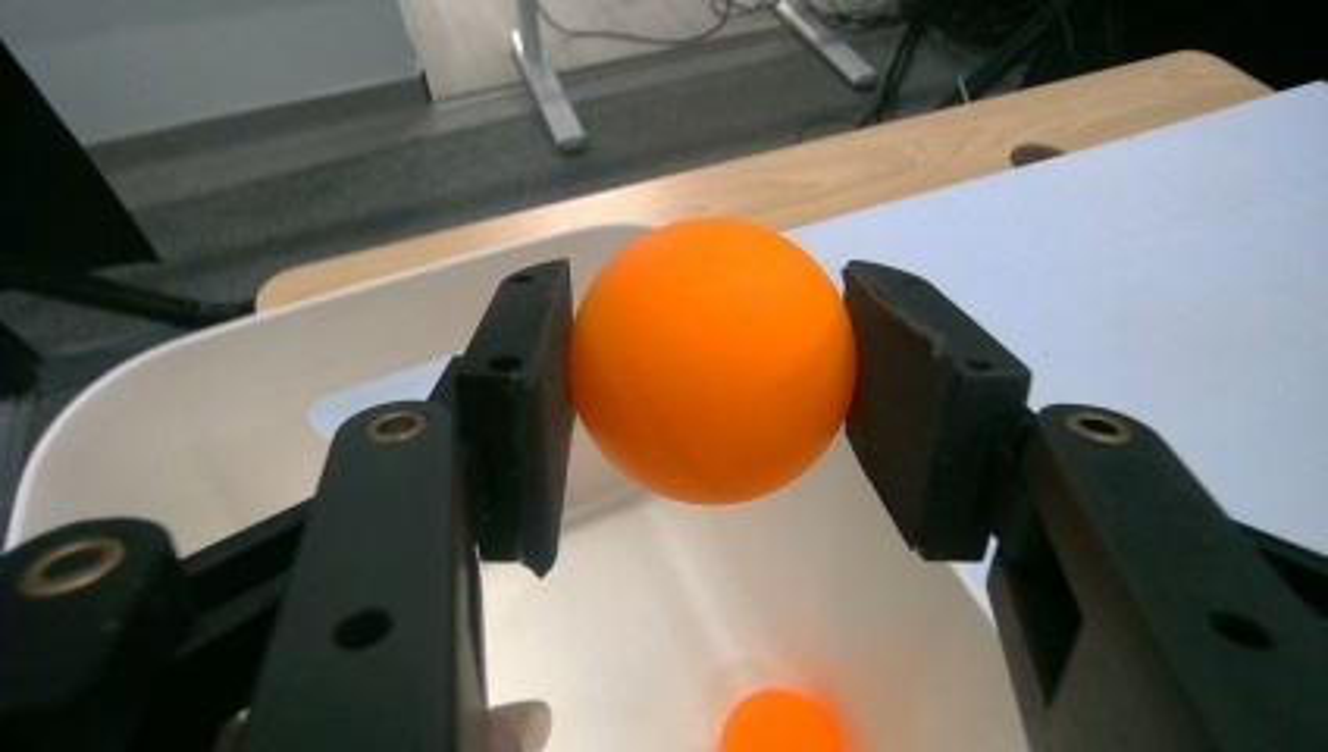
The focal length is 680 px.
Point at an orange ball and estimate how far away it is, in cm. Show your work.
Location: (778, 722)
Edge pixels: (728, 720), (834, 720)
Size in the image = 834 - 728 = 106 px
Real size ≈ 3.7 cm
Depth = focal length · real size / size in the image = 680 · 3.7 / 106 = 23.7 cm
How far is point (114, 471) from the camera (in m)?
0.177
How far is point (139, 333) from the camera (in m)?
1.297
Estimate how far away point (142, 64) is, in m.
1.479
